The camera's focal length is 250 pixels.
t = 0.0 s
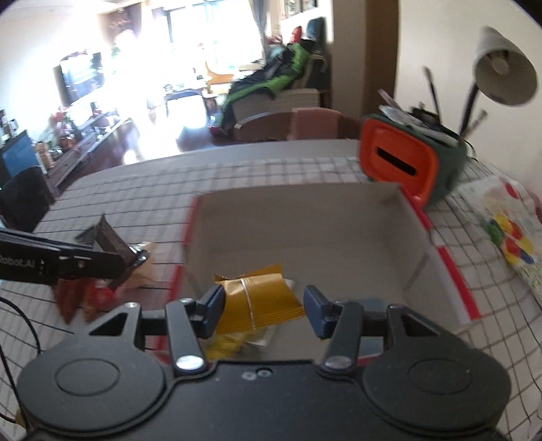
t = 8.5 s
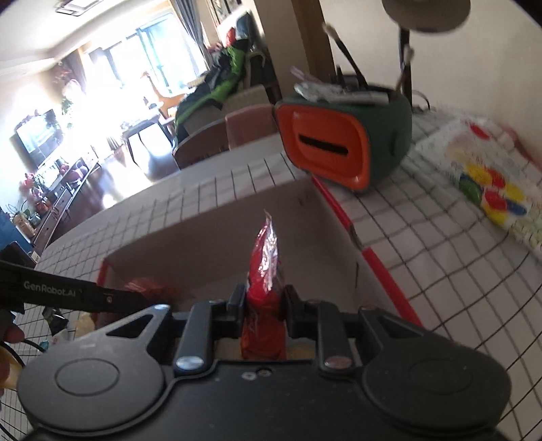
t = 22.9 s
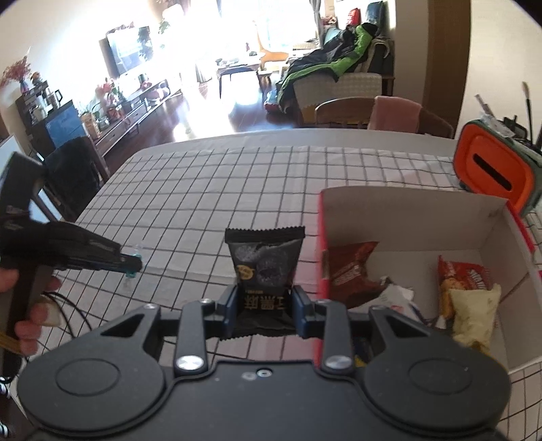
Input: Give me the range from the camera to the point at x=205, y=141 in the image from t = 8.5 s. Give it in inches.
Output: 30.0
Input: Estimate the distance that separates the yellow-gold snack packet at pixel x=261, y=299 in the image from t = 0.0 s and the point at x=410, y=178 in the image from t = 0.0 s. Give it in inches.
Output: 15.0
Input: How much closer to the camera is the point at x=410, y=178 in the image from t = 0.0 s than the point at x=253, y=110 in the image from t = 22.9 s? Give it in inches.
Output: 97.0
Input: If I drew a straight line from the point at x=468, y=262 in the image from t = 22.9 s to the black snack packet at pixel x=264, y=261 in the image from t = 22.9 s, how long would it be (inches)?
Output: 13.7
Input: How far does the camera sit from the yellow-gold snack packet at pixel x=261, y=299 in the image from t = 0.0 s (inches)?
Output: 5.5
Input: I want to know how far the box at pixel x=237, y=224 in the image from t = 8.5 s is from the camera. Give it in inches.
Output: 11.5
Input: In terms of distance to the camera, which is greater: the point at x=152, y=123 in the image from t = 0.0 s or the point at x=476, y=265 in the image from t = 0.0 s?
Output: point at x=152, y=123 in the image from t = 0.0 s
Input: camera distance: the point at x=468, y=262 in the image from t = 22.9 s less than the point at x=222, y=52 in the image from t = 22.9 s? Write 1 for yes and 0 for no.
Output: 1
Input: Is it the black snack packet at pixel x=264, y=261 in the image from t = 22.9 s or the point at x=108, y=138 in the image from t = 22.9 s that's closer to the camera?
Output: black snack packet at pixel x=264, y=261 in the image from t = 22.9 s
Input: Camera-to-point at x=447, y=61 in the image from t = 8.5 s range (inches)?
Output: 16.1
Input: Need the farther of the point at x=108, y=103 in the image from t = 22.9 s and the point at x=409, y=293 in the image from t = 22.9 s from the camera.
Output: point at x=108, y=103 in the image from t = 22.9 s
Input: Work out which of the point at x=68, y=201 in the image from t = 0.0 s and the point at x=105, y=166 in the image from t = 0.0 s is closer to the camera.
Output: point at x=68, y=201 in the image from t = 0.0 s
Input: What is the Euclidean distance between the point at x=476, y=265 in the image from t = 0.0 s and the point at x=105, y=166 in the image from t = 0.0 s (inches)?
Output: 135.7
